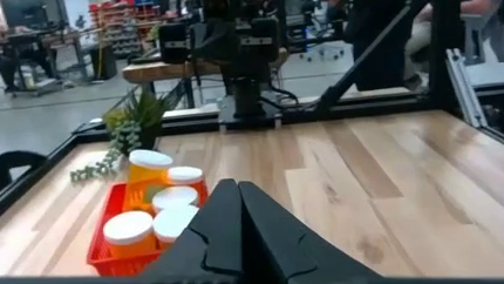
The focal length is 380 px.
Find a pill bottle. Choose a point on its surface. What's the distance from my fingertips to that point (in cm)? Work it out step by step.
Where the fingertips would meet: pixel (241, 202), depth ≈ 11.0 cm
Pill bottle: pixel (127, 230), depth ≈ 33.2 cm
Forward = object depth - fingertip depth = 33.2 - 11.0 = 22.2 cm
Right of the fingertips ≈ -8.0 cm
Down from the fingertips ≈ 6.3 cm
Total distance = √(forward² + right² + down²) = √(22.2² + (-8.0)² + 6.3²) = 24.4 cm
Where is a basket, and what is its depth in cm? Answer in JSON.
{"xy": [114, 266], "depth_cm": 31.8}
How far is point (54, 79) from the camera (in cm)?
515.9
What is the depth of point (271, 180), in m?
0.534
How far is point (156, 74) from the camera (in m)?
1.772
